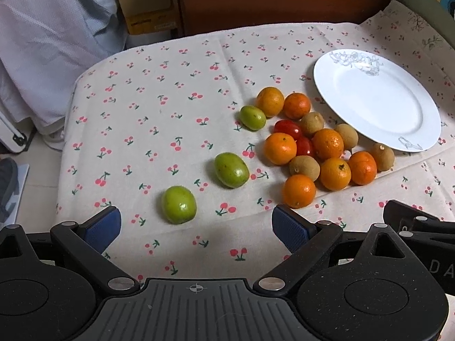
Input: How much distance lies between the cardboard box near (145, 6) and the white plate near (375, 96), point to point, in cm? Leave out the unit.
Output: 52.3
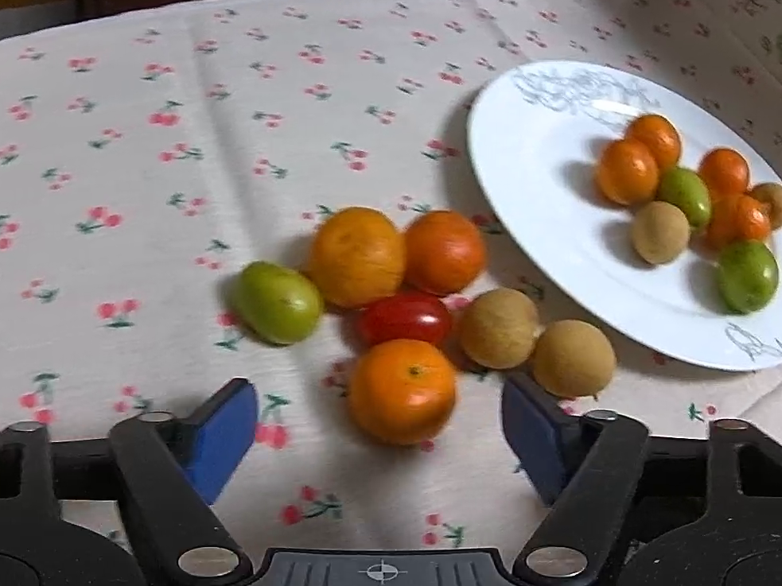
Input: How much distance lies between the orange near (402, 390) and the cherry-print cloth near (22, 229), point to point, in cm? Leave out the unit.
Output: 16.3
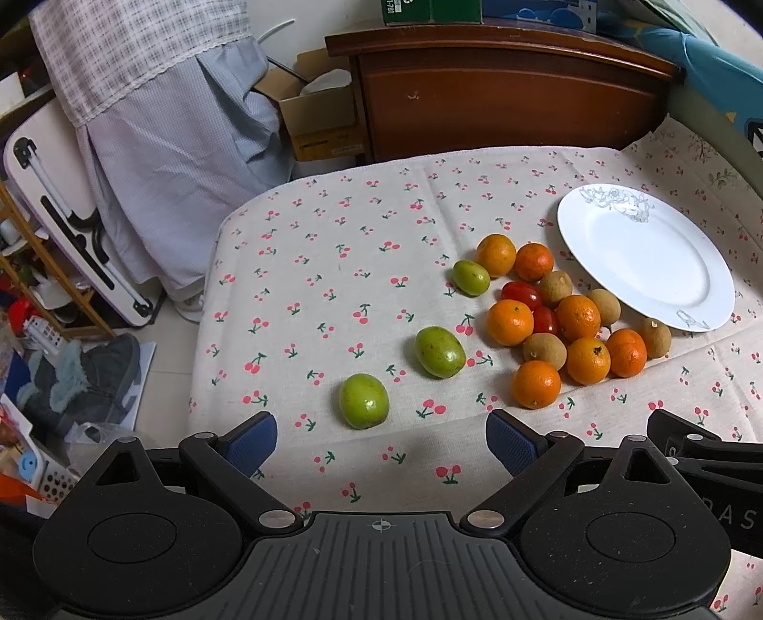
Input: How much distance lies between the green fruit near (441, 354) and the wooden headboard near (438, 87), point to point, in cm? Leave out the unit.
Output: 36.0
